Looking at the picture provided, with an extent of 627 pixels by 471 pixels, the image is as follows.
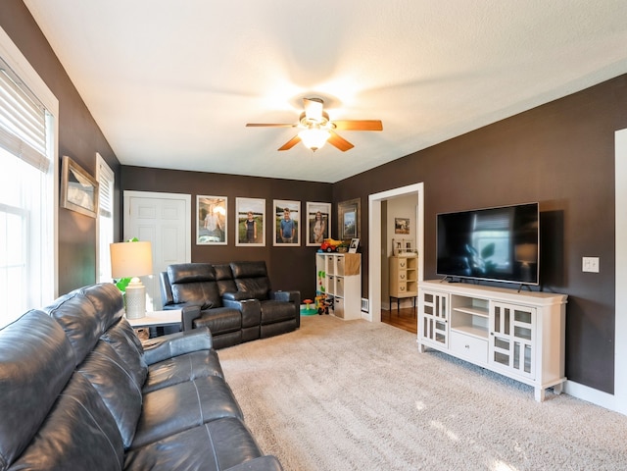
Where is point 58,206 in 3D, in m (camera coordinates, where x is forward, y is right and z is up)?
(2.04, -1.66, 0.19)

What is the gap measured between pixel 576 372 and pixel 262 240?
4.56 meters

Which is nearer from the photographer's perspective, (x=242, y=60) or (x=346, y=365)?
(x=242, y=60)

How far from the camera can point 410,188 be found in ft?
14.1

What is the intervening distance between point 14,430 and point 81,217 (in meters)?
2.30

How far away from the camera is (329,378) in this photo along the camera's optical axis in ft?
9.64

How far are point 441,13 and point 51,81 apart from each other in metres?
2.32

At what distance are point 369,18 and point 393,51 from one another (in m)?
0.35

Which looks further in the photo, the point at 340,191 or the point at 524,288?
the point at 340,191

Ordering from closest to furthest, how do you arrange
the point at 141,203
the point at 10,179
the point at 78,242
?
the point at 10,179 < the point at 78,242 < the point at 141,203

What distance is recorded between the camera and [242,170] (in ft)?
17.2

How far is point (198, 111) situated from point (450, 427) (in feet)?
10.7

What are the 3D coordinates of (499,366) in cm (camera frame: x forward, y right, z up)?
(279, 165, -116)

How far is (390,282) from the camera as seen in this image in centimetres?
604

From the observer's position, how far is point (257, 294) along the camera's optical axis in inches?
190

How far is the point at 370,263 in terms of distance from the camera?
524 cm

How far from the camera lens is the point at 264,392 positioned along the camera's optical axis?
2.67m

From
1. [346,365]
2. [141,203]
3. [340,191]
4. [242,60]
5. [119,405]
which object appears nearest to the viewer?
[119,405]

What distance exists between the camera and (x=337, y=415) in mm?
2307

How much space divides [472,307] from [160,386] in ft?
9.71

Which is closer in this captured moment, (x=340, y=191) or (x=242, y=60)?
(x=242, y=60)

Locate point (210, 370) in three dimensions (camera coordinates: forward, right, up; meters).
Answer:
(2.01, -0.66, -0.86)

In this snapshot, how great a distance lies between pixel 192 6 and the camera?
1622 mm
